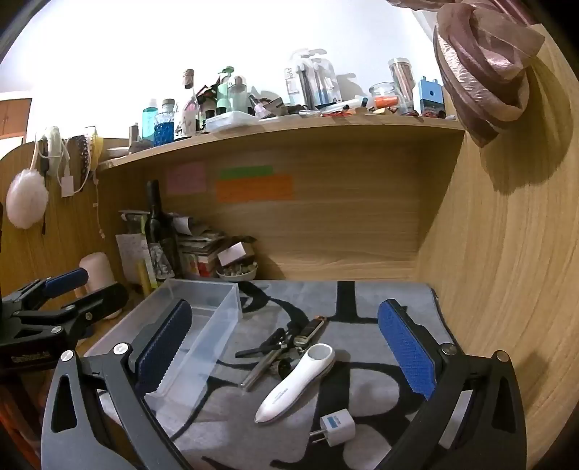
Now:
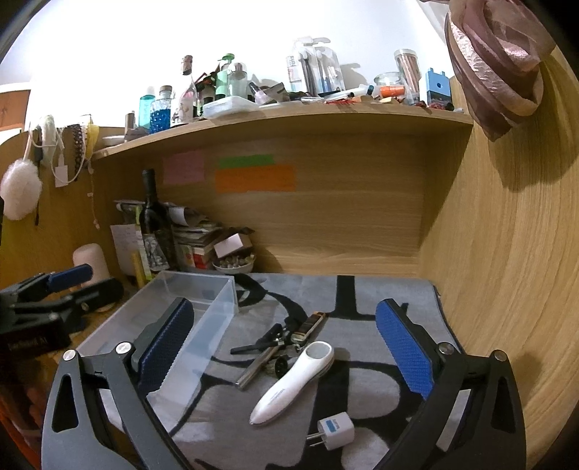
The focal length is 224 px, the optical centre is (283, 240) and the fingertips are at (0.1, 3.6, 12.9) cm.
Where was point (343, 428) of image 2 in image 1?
[344, 424]
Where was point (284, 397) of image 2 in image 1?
[288, 396]
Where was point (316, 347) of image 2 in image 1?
[318, 349]
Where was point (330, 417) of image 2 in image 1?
[332, 413]
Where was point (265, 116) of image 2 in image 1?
[264, 130]
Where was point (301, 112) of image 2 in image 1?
[299, 126]
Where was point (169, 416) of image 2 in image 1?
[176, 417]
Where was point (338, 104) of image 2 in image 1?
[333, 117]
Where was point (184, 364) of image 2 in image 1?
[190, 368]
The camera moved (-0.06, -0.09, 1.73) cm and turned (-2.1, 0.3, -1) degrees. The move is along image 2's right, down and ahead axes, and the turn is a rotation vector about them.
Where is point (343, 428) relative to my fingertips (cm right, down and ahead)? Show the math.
In image 1: (344, 424)
Lens distortion: too large to triangulate
Depth by eye ≈ 15.8 cm
Right of the camera ≈ 6.0 cm
Down from the camera ≈ 18.8 cm
From the fingertips = (right, down, depth) - fingertips = (6.0, 18.8, 15.8) - (0.1, 3.6, 12.9) = (5.9, 15.2, 2.9) cm
Between the fingers? no
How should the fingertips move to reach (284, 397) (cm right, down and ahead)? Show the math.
In image 1: (288, 396)
Lens distortion: large, but it has little effect on this depth
Corrected for the turn = (288, 396) rotated by (2.1, -0.3, 1) degrees = (284, 384)
Shift in y = 384 - 397 = -13 px
Pixels from centre = 384 - 240 = 144 px
Depth = (focal length · move down - pixels from centre · move ahead) / shift = (224 · (-0.09) - 144 · 1.73) / (-13) = (-20.16 - 249.12) / (-13) = -269.28 / (-13) = 20.7 cm
Right of the camera ≈ 0.1 cm
Down from the camera ≈ 17.6 cm
From the fingertips = (right, down, depth) - fingertips = (0.1, 17.6, 20.7) - (0.1, 3.6, 12.9) = (0.0, 14.0, 7.8) cm
Between the fingers? no
